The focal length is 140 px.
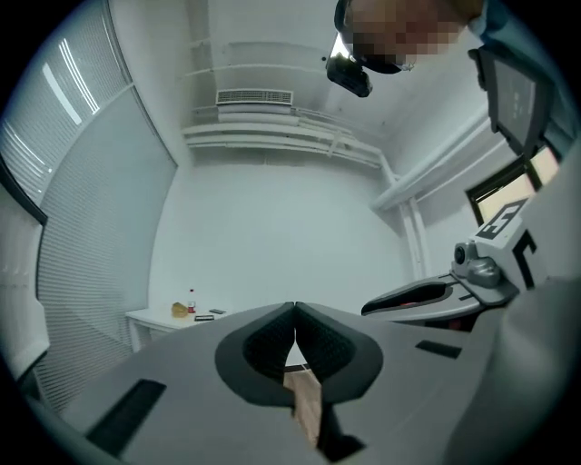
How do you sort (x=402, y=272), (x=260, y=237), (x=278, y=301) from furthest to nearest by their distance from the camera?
(x=402, y=272) → (x=260, y=237) → (x=278, y=301)

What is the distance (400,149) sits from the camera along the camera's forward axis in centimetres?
166.3

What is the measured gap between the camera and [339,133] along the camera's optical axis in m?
1.51

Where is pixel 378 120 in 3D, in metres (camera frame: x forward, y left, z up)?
(1.644, -1.400, 1.865)

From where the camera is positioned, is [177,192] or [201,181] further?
[201,181]

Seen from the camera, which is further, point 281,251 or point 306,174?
point 306,174

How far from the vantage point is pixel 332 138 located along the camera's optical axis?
156.0cm

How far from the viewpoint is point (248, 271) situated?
1.36 m

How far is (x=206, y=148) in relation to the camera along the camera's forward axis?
69.61 inches

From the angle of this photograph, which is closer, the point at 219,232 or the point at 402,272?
the point at 219,232

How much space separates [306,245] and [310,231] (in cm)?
18.7

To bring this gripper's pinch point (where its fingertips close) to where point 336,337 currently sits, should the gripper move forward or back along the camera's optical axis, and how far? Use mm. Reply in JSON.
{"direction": "back", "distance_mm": 43}

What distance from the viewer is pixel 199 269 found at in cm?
126.6

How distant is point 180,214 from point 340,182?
2.26 m

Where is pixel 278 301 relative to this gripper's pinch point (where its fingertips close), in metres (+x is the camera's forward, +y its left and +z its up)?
(1.220, 0.156, -0.653)

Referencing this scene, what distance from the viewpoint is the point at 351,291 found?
1.49 metres

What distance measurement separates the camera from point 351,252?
1.64 metres

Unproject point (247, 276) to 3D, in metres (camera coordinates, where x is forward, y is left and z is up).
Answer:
(1.345, 0.467, -0.442)

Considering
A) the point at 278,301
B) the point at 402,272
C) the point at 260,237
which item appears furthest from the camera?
the point at 402,272

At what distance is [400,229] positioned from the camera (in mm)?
1911

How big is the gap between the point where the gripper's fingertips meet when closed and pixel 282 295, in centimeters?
138.4

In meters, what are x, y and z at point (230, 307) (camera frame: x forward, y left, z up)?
(1.214, 0.627, -0.741)

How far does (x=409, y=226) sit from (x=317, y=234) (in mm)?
1365

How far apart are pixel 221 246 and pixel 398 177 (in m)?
2.46

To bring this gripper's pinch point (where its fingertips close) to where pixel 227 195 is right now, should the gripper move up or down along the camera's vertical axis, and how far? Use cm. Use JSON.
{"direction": "up", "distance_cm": 53.0}

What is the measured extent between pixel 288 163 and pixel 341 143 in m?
0.84

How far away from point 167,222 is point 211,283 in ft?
2.88
